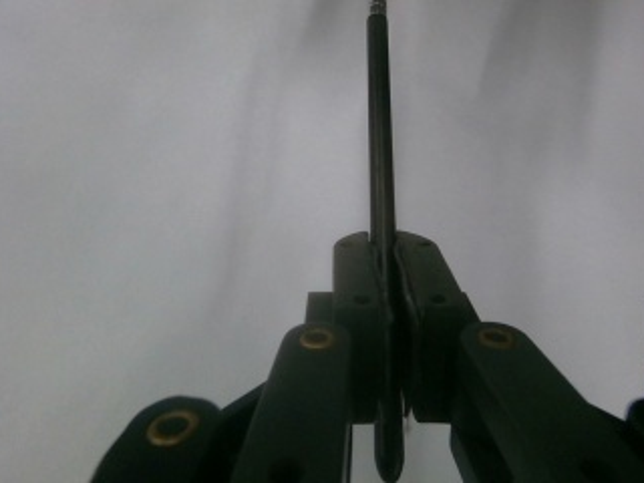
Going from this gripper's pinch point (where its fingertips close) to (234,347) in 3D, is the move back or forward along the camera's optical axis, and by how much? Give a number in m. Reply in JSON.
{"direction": "forward", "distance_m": 0.028}

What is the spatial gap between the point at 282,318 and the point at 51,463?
0.248 ft

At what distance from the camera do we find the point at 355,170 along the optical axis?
0.170 meters

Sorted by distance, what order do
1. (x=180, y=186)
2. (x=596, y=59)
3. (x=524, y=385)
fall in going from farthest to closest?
(x=596, y=59) > (x=180, y=186) > (x=524, y=385)

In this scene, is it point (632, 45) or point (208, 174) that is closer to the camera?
point (208, 174)

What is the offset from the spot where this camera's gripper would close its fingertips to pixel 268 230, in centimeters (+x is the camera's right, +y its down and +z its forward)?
(-3.3, -1.1, 4.4)

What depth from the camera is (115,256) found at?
0.147 meters

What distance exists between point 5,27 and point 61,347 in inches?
5.09

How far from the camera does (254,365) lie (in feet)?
0.460

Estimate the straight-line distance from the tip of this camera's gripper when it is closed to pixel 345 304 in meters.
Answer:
0.036

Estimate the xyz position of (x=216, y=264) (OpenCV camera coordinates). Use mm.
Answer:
(-36, 8, 150)

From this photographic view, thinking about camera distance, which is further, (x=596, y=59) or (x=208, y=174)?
(x=596, y=59)

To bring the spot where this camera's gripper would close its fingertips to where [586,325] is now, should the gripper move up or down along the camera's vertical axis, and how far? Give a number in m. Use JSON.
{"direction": "down", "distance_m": 0.024}

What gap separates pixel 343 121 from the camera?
17.8 centimetres

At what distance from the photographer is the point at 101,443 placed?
0.127 metres

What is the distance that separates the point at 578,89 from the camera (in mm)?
199

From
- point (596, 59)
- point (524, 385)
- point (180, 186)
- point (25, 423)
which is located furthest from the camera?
point (596, 59)

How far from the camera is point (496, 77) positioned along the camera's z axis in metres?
0.196

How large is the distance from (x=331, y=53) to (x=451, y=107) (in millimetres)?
57

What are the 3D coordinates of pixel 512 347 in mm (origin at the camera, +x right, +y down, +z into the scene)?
(30, 17, 67)

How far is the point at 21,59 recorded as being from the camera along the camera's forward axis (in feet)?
0.557

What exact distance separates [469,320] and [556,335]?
3.95 inches

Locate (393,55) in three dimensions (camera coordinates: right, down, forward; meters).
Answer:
(0.032, -0.083, 0.193)

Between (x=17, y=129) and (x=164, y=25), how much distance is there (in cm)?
7.0

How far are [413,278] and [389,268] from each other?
0.015 meters

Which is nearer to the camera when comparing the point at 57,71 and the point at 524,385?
the point at 524,385

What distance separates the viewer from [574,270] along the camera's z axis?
0.165 meters
